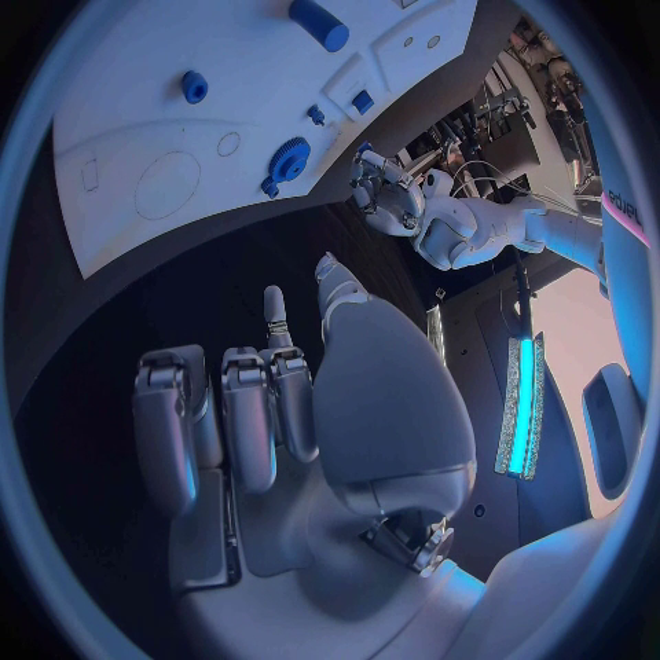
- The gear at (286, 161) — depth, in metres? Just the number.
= 0.197
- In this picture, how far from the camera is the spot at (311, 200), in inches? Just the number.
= 17.3
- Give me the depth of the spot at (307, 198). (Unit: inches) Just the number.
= 16.2
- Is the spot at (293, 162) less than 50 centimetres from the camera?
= Yes
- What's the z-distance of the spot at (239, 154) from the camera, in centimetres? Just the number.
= 14.7
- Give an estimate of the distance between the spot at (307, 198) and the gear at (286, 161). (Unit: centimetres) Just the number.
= 23.0
